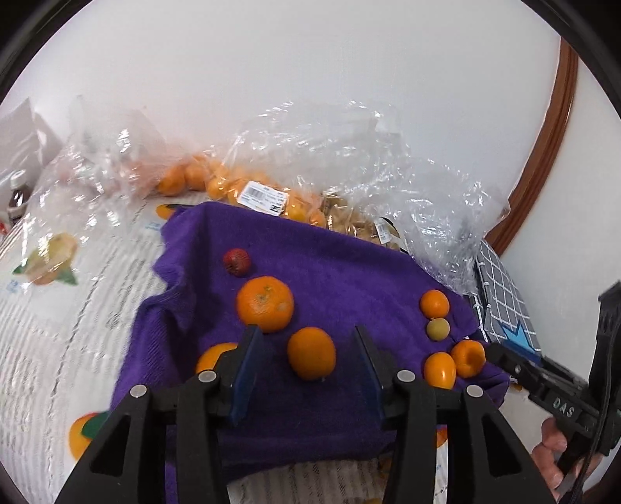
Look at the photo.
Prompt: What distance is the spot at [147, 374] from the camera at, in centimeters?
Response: Its depth is about 8.2 cm.

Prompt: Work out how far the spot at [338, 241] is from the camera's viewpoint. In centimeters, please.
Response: 26.8 cm from the camera.

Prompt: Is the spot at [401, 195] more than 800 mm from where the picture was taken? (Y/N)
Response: N

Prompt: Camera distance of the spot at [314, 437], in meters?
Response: Approximately 0.092 m.

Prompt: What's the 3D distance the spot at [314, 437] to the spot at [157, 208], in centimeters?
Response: They're about 27.0 cm apart.

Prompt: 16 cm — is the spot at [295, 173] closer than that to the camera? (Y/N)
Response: N

